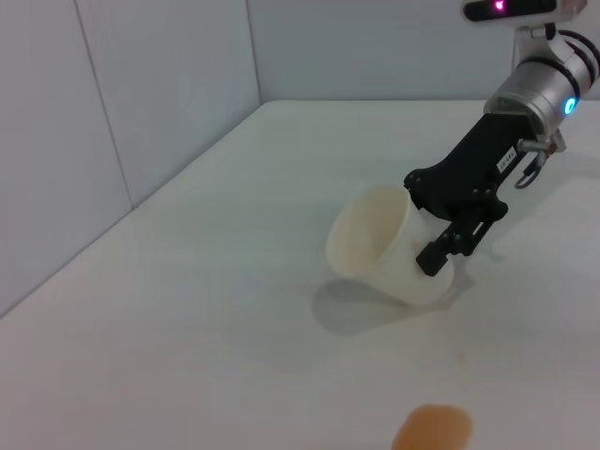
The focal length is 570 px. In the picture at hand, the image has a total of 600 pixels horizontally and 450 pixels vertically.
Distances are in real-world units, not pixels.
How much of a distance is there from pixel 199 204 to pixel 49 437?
32.9 cm

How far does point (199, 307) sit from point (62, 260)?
0.171m

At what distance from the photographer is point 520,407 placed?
36.0 cm

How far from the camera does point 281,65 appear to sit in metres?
0.950

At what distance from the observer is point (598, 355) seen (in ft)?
1.288

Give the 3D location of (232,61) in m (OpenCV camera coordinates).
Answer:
(-0.103, -0.249, 0.877)

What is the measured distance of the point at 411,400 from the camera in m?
0.373

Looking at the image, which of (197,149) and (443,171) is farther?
(197,149)

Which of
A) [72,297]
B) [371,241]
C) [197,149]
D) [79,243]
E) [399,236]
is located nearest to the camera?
[399,236]

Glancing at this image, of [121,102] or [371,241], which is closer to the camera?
[371,241]

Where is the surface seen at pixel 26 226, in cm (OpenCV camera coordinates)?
(-24.5, 0.1, 51.8)

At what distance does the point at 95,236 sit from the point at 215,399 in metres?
0.289

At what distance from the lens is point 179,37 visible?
0.731 metres

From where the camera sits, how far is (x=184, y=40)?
744 millimetres

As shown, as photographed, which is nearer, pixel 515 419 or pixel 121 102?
pixel 515 419

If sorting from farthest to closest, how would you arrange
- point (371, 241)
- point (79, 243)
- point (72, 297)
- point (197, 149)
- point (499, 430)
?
point (197, 149)
point (79, 243)
point (72, 297)
point (371, 241)
point (499, 430)

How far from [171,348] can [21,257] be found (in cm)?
18.0

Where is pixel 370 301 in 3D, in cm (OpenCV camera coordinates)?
(5.7, 6.3, 46.8)

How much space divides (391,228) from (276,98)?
0.593m

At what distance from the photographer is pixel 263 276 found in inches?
20.26

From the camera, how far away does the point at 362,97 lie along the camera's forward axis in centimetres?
93.9

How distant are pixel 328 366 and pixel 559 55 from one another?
300 millimetres

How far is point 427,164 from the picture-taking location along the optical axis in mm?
695
